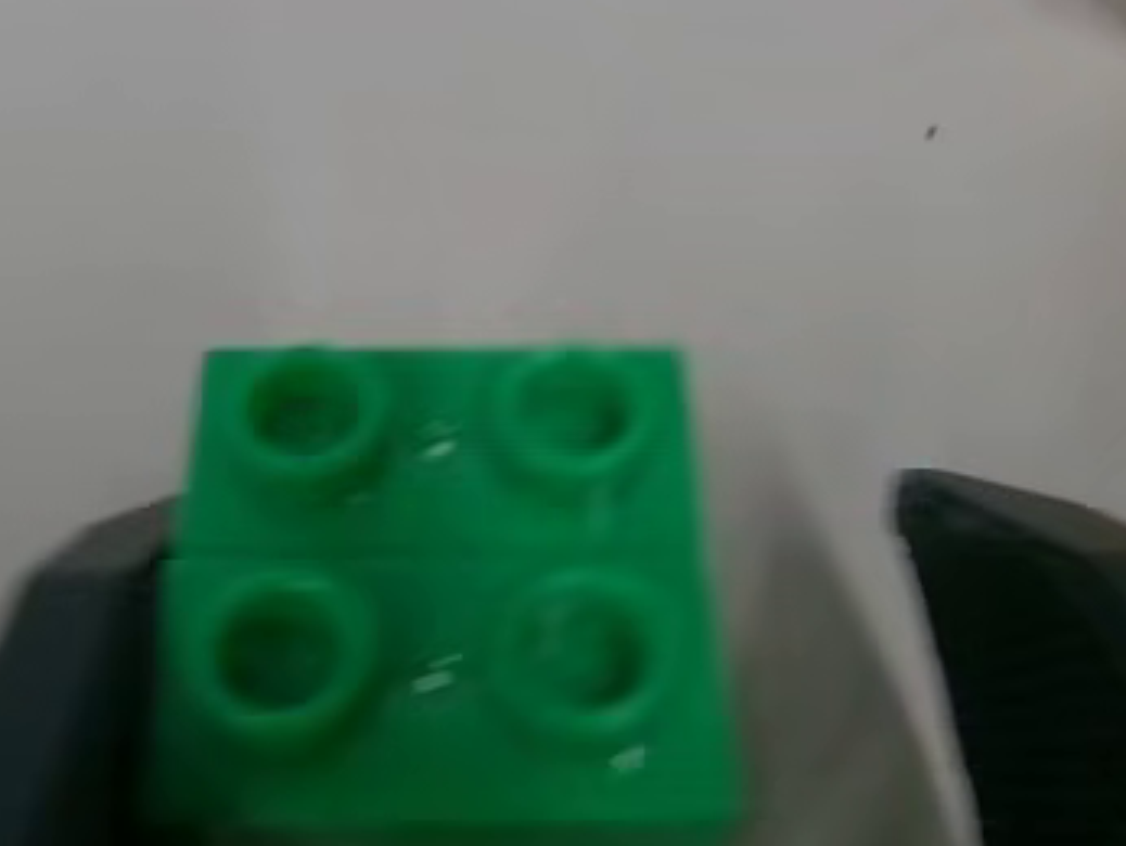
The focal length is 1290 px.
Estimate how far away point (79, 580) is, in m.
0.077
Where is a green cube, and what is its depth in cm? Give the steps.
Position in the image: (447, 652)
Opposite edges: (157, 662), (720, 662)
Apparent span = 720 − 157 = 563 px
True span ≈ 3.3 cm
Depth = focal length × true span ÷ apparent span = 1290 × 3.3 ÷ 563 = 7.6 cm
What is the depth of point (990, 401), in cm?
11.8
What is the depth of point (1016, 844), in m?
0.082
